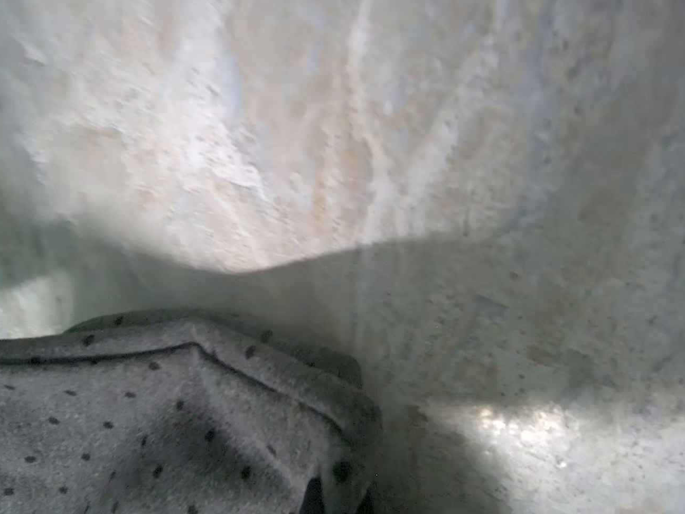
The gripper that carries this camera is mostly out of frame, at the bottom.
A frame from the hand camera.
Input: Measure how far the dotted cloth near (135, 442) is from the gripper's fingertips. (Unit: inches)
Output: 4 inches in a straight line.
